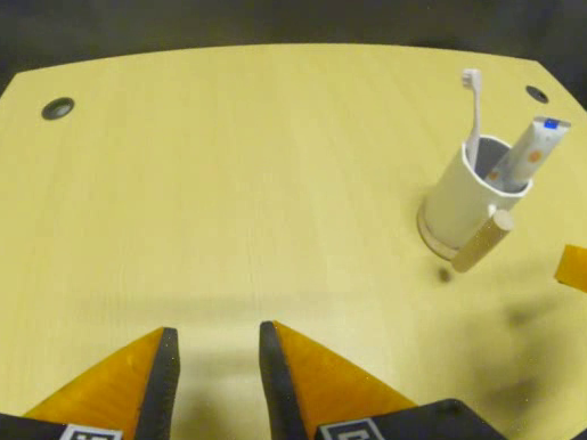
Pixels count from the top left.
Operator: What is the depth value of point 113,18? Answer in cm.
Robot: 54
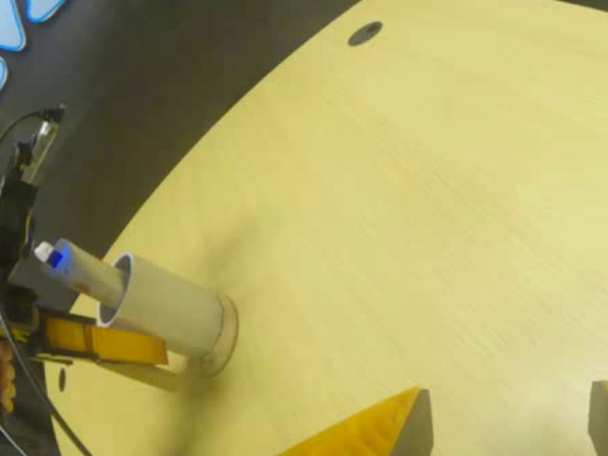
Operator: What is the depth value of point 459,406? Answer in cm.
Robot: 19
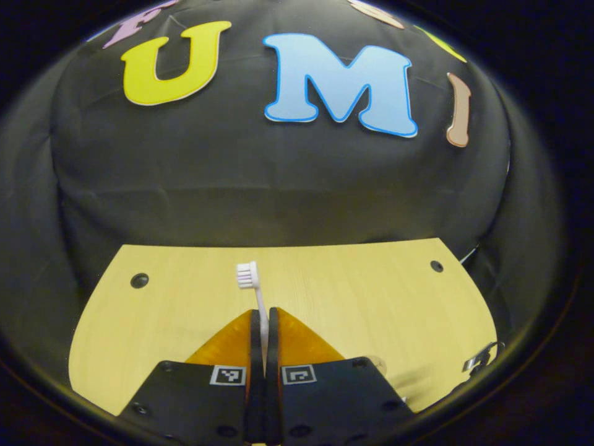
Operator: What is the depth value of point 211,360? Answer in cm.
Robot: 7
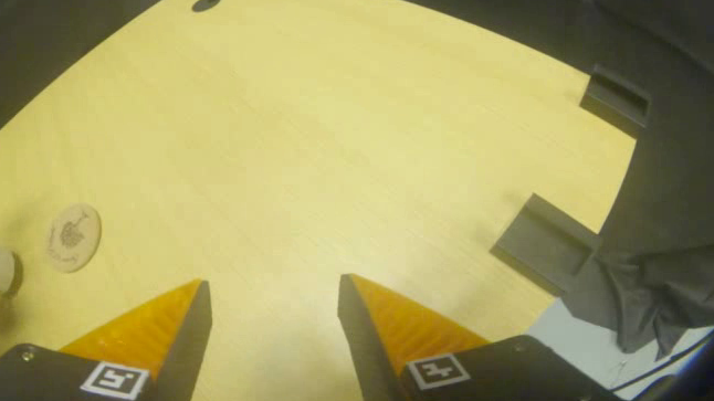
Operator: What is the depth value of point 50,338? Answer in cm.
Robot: 21
